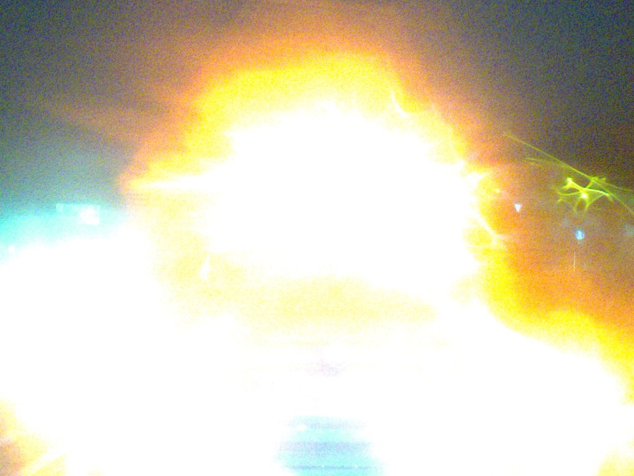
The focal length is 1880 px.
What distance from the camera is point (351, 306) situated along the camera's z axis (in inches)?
252

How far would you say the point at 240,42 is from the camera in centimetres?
655

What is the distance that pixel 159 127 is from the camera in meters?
6.35

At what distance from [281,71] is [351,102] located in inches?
10.3

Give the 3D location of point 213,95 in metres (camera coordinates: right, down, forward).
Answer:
(-0.35, -0.48, 6.44)

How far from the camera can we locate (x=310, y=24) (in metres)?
6.42

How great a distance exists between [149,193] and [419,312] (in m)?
1.02

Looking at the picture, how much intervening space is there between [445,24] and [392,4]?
0.19m

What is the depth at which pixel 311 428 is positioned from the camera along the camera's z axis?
6.42 metres

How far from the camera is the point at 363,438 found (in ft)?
21.0

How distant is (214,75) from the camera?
21.2ft

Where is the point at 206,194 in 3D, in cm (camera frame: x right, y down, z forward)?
(-39, -15, 661)

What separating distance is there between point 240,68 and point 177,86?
230 mm

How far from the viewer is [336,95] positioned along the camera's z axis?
21.0 feet

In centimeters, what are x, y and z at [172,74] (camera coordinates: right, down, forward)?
(-48, -55, 638)

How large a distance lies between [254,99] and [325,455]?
123cm

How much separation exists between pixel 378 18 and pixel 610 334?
1.33m

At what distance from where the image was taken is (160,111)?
21.1 ft
